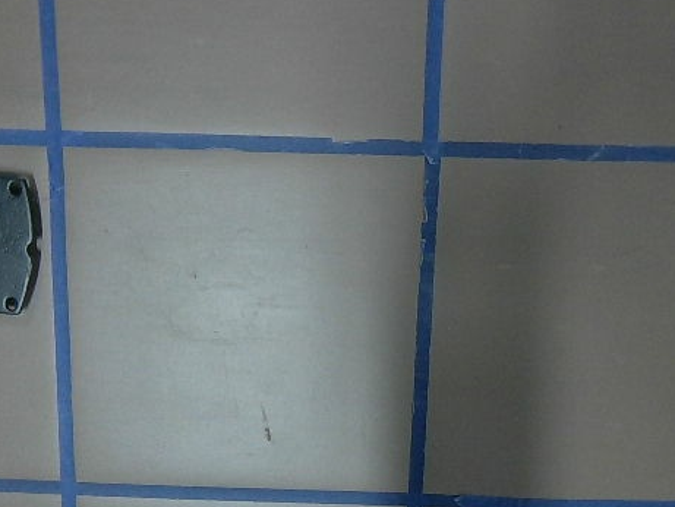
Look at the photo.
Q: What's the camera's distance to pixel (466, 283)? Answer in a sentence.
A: From the look of it, pixel (466, 283) is 44.0 cm from the camera.
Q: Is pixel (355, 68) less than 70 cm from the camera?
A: yes
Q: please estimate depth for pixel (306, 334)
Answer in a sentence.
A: In camera coordinates, pixel (306, 334) has a depth of 44.8 cm.
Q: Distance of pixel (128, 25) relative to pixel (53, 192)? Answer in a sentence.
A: A straight line from pixel (53, 192) to pixel (128, 25) would be 11.5 cm long.
